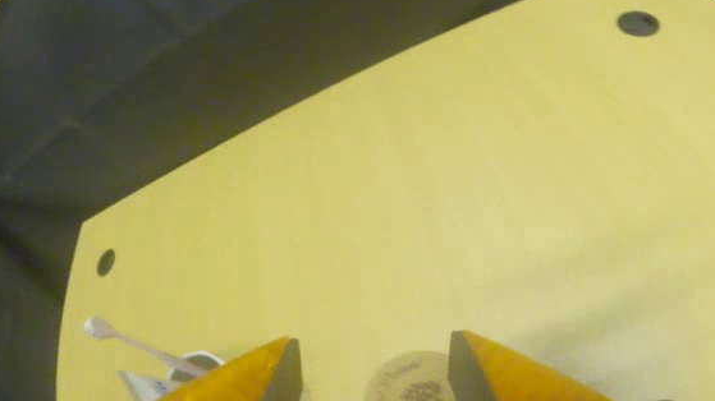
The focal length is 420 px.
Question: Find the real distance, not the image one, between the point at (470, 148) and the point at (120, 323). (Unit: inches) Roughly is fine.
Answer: around 20 inches

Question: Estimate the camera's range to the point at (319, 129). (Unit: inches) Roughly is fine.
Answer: around 21 inches

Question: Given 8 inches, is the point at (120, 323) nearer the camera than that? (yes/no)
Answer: no

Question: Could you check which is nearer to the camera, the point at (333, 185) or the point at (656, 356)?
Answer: the point at (656, 356)

